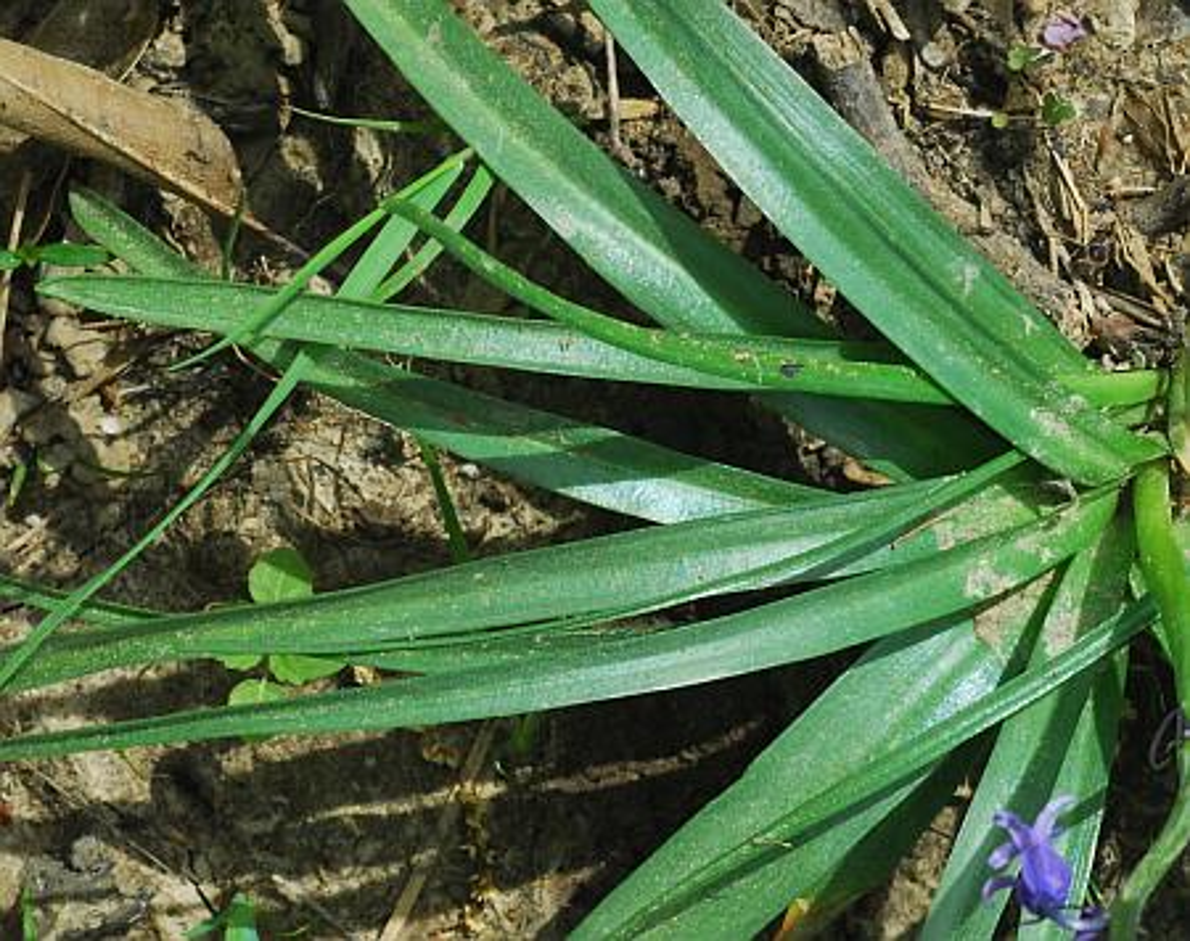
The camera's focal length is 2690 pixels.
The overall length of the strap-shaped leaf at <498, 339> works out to 15.5 centimeters.
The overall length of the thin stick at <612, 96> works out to 2.4 centimeters.
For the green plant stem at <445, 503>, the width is 0.3 centimeters.
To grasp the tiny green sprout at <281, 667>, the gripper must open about 2.4 centimeters.
